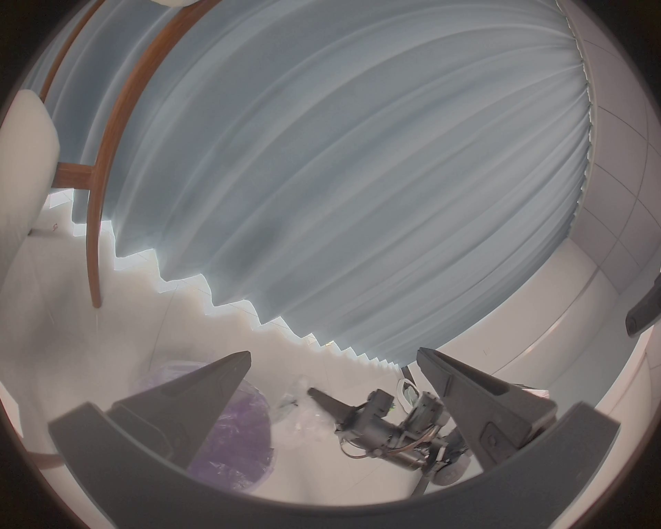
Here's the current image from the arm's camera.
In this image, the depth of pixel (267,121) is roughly 11in.
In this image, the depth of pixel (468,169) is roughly 17in.
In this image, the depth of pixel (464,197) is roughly 20in.
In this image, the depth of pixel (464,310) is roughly 44in.
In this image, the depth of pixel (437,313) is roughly 40in.
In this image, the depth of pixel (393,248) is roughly 25in.
